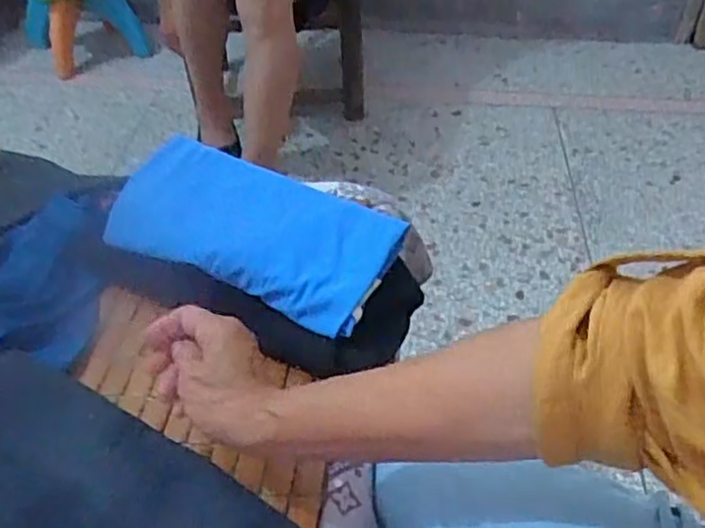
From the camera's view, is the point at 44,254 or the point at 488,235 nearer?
the point at 44,254

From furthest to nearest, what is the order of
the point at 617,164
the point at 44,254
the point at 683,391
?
the point at 617,164 → the point at 44,254 → the point at 683,391

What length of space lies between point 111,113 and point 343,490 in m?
1.53

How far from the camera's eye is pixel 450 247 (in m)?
1.37

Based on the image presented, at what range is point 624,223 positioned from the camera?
142.2 cm

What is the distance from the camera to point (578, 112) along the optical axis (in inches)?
69.78

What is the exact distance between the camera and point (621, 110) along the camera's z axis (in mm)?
1784

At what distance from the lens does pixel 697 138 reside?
66.44 inches

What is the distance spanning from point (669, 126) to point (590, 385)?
1.63 metres

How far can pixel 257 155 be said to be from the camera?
1.65 metres

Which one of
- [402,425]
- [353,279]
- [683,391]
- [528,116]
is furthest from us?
[528,116]

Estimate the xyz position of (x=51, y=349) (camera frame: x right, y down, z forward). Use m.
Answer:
(-0.249, 0.071, 0.604)

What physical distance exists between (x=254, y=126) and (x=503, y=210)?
0.58 m

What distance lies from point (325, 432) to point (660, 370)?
19.7 centimetres

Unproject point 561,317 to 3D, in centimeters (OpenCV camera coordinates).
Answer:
(10.1, 2.6, 33.6)

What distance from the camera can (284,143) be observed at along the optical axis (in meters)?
1.64

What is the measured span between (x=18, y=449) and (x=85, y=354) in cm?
12.2

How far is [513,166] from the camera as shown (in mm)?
1592

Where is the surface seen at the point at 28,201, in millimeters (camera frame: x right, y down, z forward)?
(-331, -64, 744)

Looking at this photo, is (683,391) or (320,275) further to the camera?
(320,275)

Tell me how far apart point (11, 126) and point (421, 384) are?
1627 mm

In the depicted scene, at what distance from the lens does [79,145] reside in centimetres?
171.6

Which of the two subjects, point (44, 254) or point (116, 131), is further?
point (116, 131)
